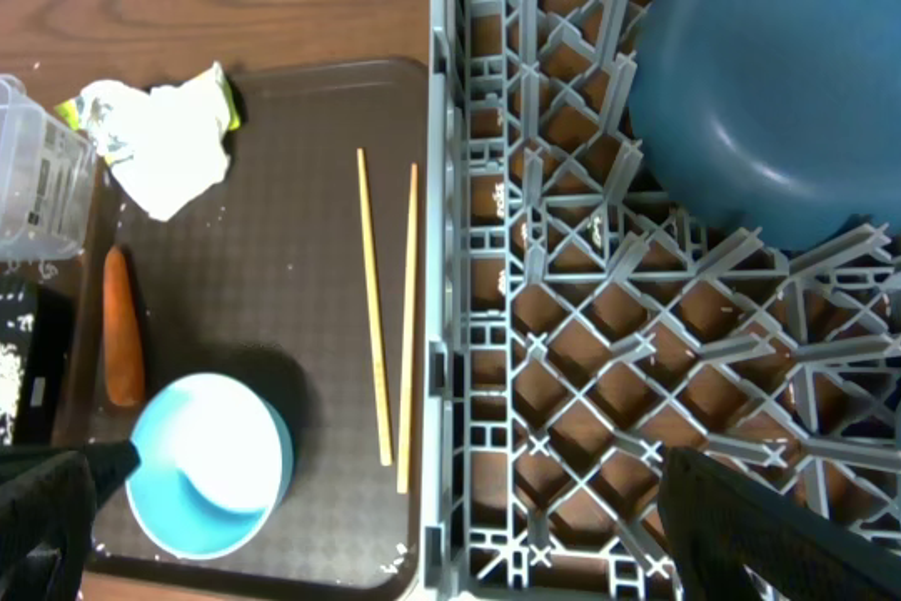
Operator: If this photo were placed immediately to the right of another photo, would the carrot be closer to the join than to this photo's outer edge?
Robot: Yes
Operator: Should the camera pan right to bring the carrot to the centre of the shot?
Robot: No
